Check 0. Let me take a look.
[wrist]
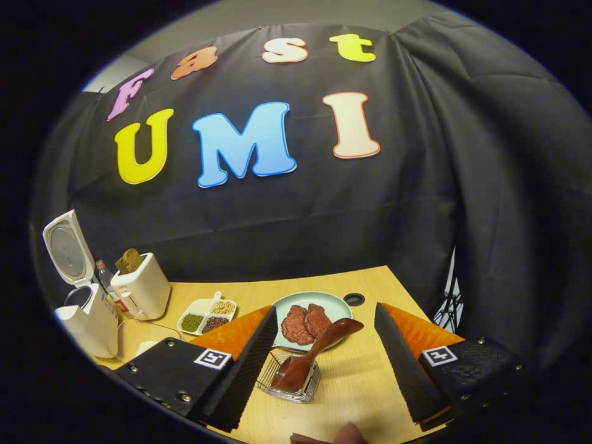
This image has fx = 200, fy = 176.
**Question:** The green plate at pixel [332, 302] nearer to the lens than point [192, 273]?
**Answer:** yes

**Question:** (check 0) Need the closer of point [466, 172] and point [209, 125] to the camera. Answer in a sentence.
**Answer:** Point [466, 172] is closer to the camera.

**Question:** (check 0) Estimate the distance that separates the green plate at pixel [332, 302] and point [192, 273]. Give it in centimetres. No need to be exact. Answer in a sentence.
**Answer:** That's roughly 57 centimeters.

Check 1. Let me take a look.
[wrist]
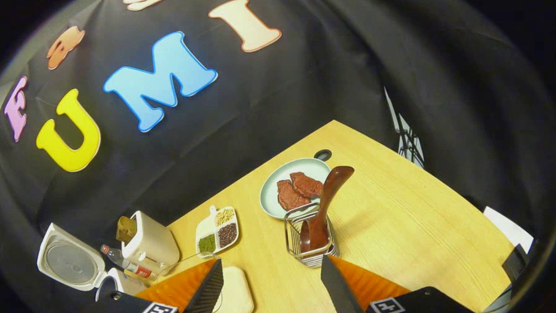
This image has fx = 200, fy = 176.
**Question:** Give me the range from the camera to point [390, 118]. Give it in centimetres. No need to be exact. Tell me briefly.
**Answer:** Maybe 77 centimeters.

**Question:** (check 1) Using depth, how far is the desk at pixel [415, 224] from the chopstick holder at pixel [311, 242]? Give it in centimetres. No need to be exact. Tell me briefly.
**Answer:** Roughly 20 centimeters in a straight line.

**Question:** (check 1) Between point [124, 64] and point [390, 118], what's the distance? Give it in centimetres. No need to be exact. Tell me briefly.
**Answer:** Estimated: 108 centimeters.

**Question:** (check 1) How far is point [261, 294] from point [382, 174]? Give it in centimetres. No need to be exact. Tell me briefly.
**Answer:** Roughly 40 centimeters.

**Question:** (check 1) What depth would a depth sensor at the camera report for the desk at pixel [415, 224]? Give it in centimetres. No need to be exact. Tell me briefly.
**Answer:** Approximately 28 centimeters.

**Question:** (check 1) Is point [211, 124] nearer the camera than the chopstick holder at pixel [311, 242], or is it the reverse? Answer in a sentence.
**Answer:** The chopstick holder at pixel [311, 242] is the nearer one.

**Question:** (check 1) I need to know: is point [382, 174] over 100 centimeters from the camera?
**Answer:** no

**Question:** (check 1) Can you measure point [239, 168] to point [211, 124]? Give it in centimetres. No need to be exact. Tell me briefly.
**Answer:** Around 23 centimeters.

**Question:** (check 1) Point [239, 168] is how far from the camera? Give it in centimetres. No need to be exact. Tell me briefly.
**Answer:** About 77 centimeters.

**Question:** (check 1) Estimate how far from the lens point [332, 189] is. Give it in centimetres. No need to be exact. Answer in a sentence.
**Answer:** Point [332, 189] sits about 24 centimeters away.

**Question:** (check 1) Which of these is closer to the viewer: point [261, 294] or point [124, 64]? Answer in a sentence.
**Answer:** Point [261, 294] is nearer the lens.

